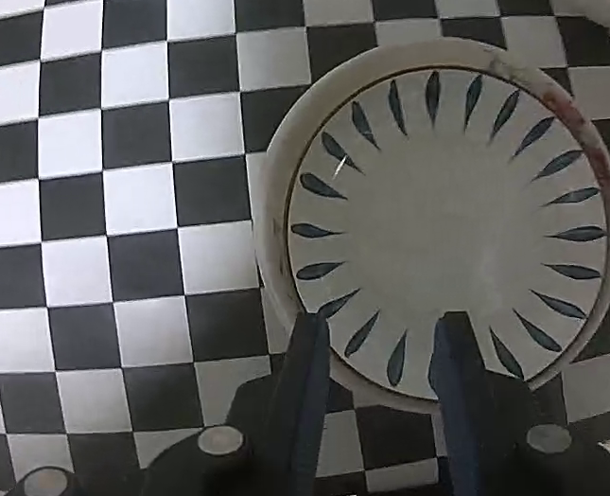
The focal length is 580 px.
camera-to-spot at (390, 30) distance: 33.5 cm
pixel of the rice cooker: No rice cooker visible
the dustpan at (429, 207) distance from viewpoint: Not in the image
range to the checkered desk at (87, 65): 32.6 cm
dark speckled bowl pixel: Not found
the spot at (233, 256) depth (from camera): 32.2 cm
